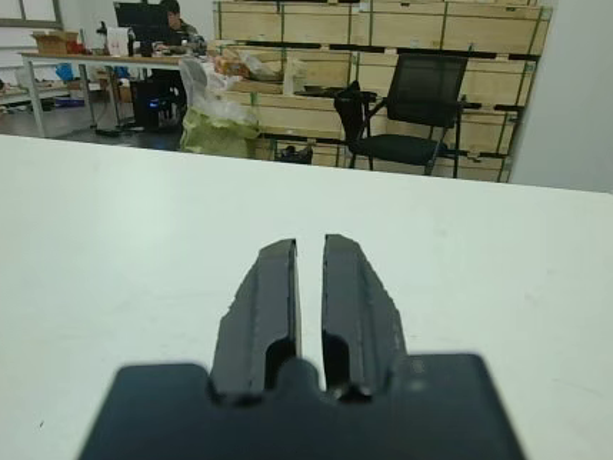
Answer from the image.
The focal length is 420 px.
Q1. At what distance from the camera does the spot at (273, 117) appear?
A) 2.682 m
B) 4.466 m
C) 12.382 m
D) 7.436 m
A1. A) 2.682 m

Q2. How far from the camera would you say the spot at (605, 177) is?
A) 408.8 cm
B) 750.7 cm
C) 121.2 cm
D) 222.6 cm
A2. D) 222.6 cm

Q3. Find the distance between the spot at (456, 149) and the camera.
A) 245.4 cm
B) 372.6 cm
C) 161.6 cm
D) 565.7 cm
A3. A) 245.4 cm

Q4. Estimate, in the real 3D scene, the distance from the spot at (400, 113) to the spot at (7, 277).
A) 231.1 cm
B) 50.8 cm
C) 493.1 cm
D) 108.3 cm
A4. A) 231.1 cm

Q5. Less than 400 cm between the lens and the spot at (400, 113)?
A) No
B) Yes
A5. B) Yes

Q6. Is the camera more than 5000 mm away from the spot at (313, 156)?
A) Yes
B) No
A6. B) No

